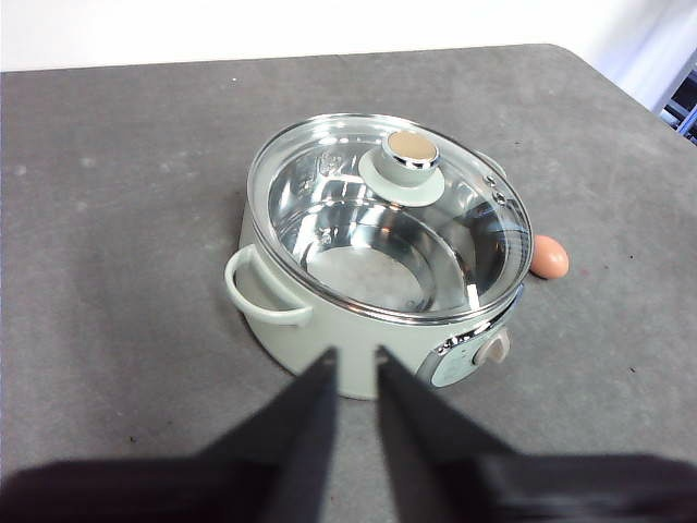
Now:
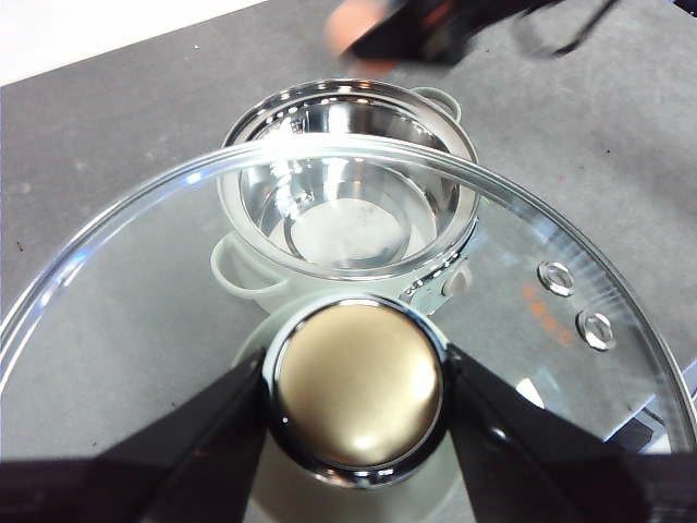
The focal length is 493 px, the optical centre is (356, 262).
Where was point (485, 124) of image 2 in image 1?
hidden
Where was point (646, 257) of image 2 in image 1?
[671, 369]
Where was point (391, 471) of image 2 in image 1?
moved
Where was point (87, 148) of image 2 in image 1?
[99, 146]
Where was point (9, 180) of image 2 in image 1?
[4, 159]
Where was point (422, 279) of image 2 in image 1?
[457, 337]
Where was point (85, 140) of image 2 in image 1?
[99, 138]
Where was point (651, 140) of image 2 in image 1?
[673, 254]
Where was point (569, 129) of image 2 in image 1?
[593, 228]
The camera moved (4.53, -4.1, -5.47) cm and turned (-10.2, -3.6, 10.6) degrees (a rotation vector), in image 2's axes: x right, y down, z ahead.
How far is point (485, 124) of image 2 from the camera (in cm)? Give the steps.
Match in image 1: hidden, so can't triangulate
Depth ≈ 68.3 cm
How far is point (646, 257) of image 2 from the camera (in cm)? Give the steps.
Match in image 1: (671, 369)
Lens distortion: small
Corrected for the turn = (671, 369) rotated by (10.2, 3.6, -10.6) degrees = (719, 219)
Shift in x = 719 − 646 = 73 px
Pixels from centre = 719 − 356 = 363 px
Depth = (focal length × move right − pixels from centre × move ahead) / shift = (493 × 4.53 − 363 × (-5.47)) / 73 = (2233.29 − (-1985.61)) / 73 = 4218.9 / 73 = 57.8 cm
